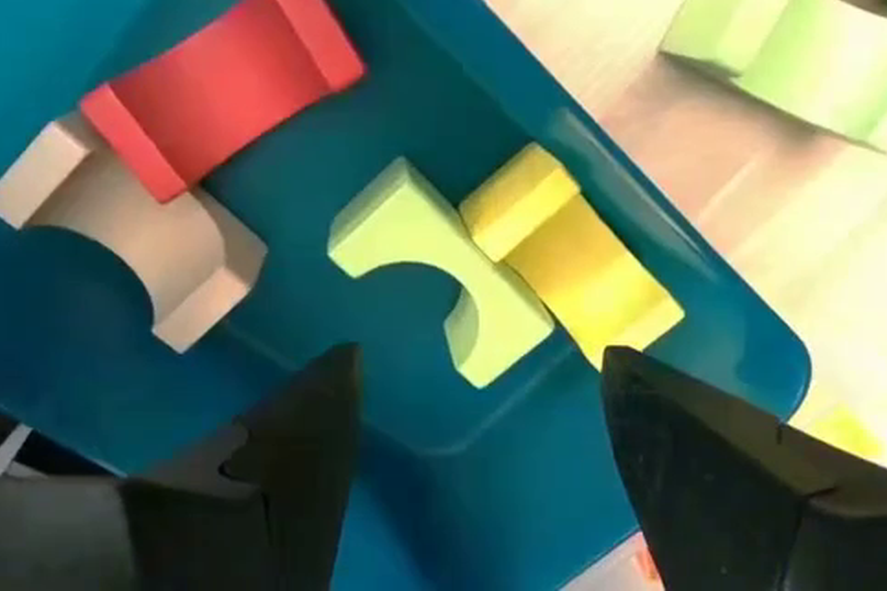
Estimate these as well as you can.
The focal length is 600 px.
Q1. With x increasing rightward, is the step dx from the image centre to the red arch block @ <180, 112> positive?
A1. No.

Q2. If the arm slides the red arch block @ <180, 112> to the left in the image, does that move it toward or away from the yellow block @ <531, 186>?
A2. Away from.

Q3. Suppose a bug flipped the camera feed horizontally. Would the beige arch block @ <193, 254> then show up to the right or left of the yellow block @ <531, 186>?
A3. Right.

